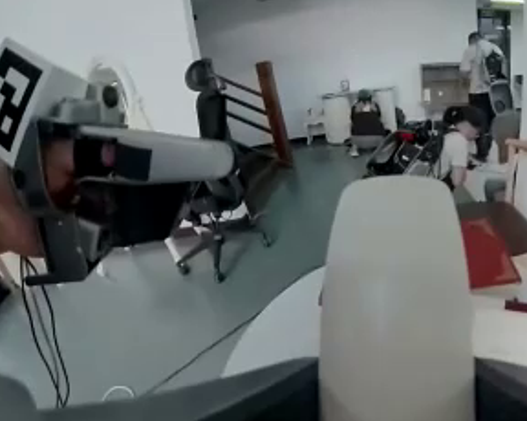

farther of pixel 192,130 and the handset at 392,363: pixel 192,130
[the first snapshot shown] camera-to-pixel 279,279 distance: 63.6 inches
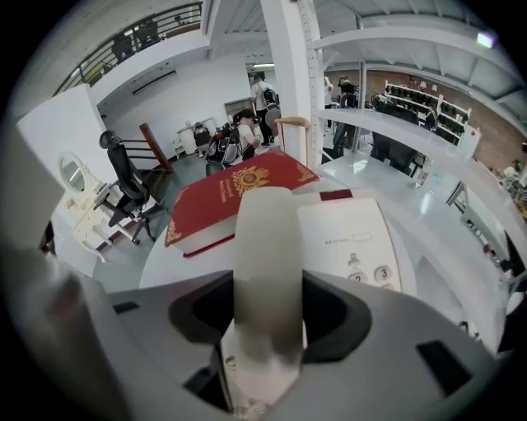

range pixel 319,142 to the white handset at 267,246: 39.1 inches
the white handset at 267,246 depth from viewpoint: 3.4 inches
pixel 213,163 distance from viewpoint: 44.2 inches
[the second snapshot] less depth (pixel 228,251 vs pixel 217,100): pixel 228,251
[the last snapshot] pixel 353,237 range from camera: 4.1 inches
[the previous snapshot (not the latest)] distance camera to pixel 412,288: 2.8 inches
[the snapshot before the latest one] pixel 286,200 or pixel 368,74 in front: pixel 286,200
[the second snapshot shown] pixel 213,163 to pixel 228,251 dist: 46.0 inches
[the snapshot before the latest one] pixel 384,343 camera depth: 2.6 inches
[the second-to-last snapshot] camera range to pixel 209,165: 7.6 inches
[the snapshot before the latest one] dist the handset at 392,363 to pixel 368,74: 177.6 inches
